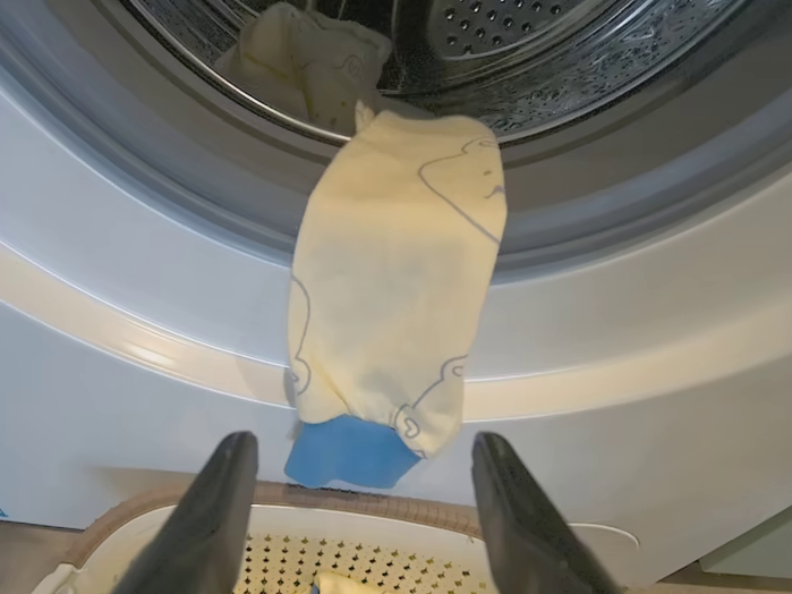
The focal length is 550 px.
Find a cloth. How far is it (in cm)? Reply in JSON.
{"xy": [401, 228], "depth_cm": 20.1}
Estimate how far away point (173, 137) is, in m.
0.195
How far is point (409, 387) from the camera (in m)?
0.246
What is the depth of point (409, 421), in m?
0.258
